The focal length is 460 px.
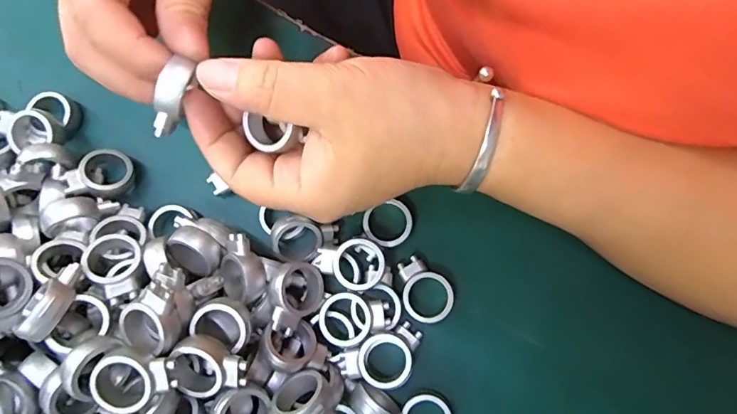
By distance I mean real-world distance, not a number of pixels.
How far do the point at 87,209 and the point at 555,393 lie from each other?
0.837ft

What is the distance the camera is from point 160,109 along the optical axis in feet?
0.623

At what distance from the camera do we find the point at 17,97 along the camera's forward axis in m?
0.264

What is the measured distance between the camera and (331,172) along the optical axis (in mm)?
179

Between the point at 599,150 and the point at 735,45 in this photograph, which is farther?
the point at 599,150

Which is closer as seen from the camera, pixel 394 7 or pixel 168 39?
pixel 168 39

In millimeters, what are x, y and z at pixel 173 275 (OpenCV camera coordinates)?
(-87, 30, 206)

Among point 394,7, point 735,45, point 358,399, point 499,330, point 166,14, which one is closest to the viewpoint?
point 735,45

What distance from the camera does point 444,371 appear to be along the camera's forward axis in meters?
0.236

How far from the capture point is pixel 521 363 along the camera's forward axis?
24.0 centimetres

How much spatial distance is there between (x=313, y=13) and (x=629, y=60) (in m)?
0.297

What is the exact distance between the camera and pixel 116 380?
0.671ft

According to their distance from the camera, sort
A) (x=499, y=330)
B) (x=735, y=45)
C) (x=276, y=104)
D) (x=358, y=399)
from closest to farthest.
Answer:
(x=735, y=45), (x=276, y=104), (x=358, y=399), (x=499, y=330)

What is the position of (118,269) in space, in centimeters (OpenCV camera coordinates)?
(-12.0, 3.0, 22.4)

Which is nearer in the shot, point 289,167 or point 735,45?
point 735,45

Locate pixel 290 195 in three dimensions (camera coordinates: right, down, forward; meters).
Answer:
(-0.031, -0.005, 0.187)

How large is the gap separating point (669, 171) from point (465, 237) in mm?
94

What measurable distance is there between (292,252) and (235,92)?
10.0 cm

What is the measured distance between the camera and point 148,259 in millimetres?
220

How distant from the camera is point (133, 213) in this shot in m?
0.248

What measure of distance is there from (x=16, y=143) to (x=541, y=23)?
270 mm

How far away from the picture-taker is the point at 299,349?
0.756ft
